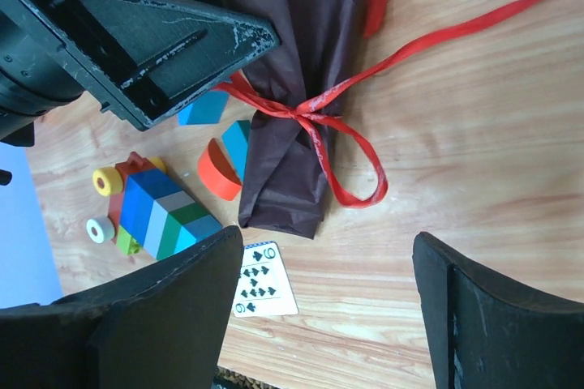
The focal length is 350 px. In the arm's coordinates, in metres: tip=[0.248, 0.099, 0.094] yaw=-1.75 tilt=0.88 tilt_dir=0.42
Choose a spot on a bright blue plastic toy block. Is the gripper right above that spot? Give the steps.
Bright blue plastic toy block: pixel (235, 137)
Going straight down, the gripper lands at: (405, 201)
Gap right in the picture ≈ -0.139 m
Gap up in the picture ≈ 0.039 m
Picture right, in the arm's axes = (cos(yaw), sin(yaw)) = (cos(-1.75), sin(-1.75)) = (-0.178, -0.984)
Picture up, in the arm's axes = (-sin(yaw), cos(yaw)) = (0.984, -0.178)
Move = gap right × picture right + gap up × picture up = -0.139 × (-0.178, -0.984) + 0.039 × (0.984, -0.178) = (0.063, 0.130) m
Goal = tip + move = (0.248, 0.099) + (0.063, 0.130) = (0.311, 0.229) m
Distance to move = √(0.063² + 0.130²) = 0.144 m
Lined up (within 0.02 m)? 0.144 ≥ 0.02, so no
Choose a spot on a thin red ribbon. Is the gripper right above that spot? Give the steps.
Thin red ribbon: pixel (239, 88)
Going straight down, the gripper lands at: (405, 201)
Gap right in the picture ≈ -0.094 m
Gap up in the picture ≈ 0.070 m
Picture right, in the arm's axes = (cos(yaw), sin(yaw)) = (cos(-1.75), sin(-1.75)) = (-0.178, -0.984)
Picture up, in the arm's axes = (-sin(yaw), cos(yaw)) = (0.984, -0.178)
Move = gap right × picture right + gap up × picture up = -0.094 × (-0.178, -0.984) + 0.070 × (0.984, -0.178) = (0.086, 0.080) m
Goal = tip + move = (0.248, 0.099) + (0.086, 0.080) = (0.334, 0.179) m
Distance to move = √(0.086² + 0.080²) = 0.117 m
Lined up (within 0.02 m)? 0.117 ≥ 0.02, so no
